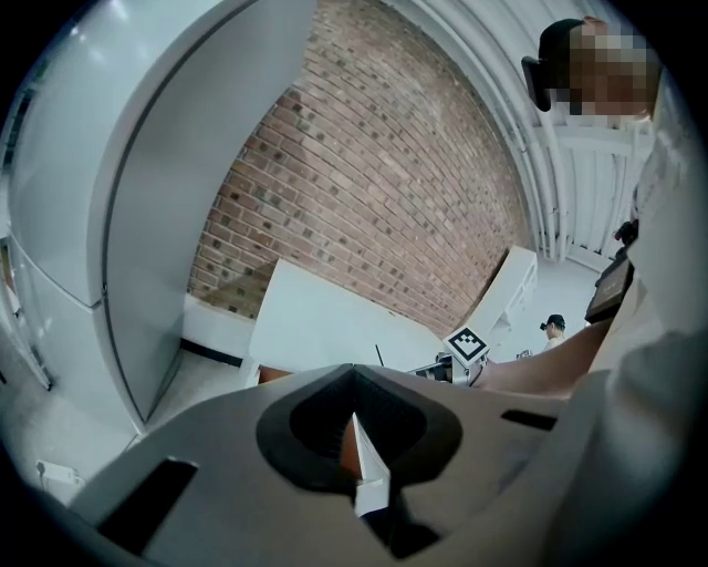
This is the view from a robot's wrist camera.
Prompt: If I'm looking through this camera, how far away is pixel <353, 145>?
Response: Roughly 66.3 cm from the viewpoint.

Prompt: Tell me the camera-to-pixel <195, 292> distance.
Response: 68.4 cm or so.

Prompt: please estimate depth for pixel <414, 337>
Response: Pixel <414, 337> sits about 88.3 cm away.

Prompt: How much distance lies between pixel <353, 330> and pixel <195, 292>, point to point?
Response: Straight line: 83.6 cm.

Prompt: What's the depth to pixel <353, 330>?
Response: It's about 55.2 cm away.

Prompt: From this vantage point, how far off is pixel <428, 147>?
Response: I'd estimate 75.8 cm.

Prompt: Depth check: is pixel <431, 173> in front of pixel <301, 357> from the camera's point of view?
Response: no

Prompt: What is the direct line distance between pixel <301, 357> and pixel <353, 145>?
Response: roughly 88.1 cm

